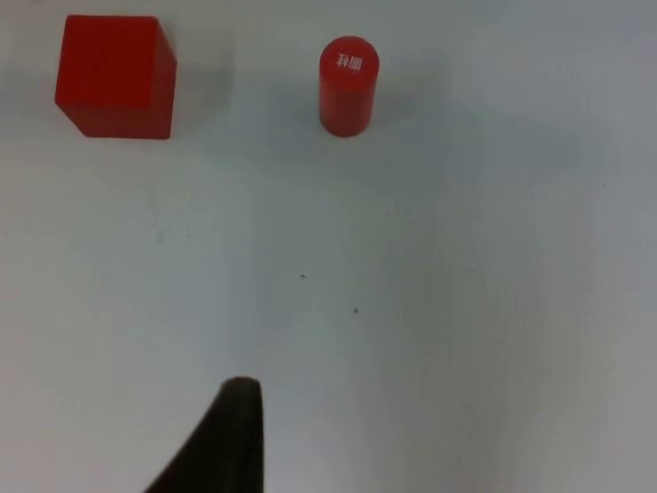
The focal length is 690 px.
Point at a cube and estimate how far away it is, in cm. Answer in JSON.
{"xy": [116, 74], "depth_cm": 35.4}
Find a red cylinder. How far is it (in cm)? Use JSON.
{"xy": [350, 59], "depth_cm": 33.4}
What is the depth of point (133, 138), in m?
0.396
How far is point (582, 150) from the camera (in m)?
0.383
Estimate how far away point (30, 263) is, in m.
0.380
